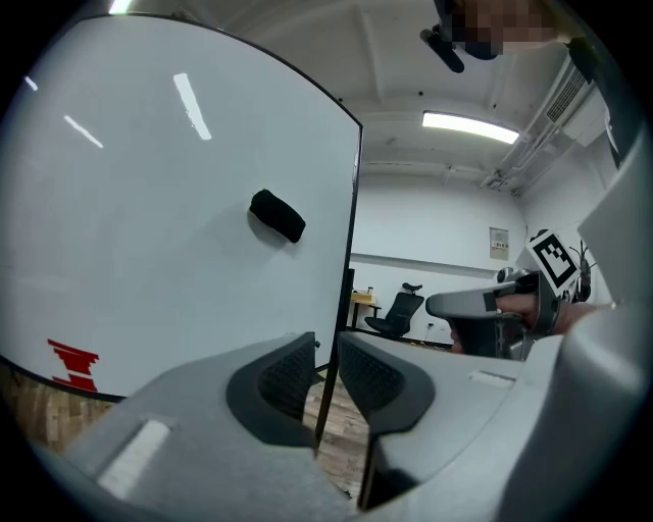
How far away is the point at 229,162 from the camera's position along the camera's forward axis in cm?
23.0

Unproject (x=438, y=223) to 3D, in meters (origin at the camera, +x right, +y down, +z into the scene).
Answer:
(1.965, -0.600, 2.296)

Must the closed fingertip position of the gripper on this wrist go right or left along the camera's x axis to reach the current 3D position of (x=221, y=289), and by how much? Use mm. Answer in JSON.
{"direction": "left", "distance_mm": 192}

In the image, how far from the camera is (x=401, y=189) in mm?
2590

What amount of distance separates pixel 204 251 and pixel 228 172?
148 mm

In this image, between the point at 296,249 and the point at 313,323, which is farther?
the point at 313,323

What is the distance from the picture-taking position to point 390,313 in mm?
2223

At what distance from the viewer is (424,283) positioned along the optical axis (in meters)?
2.317

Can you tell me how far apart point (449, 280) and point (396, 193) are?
183.7 cm

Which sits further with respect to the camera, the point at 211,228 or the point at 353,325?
the point at 353,325

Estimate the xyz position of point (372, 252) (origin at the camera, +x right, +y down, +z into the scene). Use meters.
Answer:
(0.855, -0.105, 2.693)

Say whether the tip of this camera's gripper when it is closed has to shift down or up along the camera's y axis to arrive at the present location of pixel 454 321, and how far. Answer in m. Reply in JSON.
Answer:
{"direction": "down", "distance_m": 0.020}

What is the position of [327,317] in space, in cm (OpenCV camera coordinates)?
(0.5, 17.2, 42.5)

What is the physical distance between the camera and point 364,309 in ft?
8.379

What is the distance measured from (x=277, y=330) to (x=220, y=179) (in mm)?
327

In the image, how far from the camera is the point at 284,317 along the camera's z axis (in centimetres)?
33.1

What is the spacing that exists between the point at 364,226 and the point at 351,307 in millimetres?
1497

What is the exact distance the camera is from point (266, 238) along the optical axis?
29.7 cm

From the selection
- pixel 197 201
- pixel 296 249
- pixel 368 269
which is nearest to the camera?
pixel 197 201

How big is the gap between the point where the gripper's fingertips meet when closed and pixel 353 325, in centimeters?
271.2

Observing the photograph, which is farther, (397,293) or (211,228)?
(397,293)

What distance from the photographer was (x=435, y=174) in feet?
7.586

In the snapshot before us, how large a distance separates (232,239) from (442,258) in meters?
2.915

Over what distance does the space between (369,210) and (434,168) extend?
143.0 cm

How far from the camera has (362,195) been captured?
2866 millimetres

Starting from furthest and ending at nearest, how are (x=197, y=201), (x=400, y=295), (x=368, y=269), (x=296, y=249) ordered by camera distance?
(x=368, y=269) → (x=400, y=295) → (x=296, y=249) → (x=197, y=201)

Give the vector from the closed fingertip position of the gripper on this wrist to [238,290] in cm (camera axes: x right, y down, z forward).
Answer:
(-17.0, 0.6, 15.1)
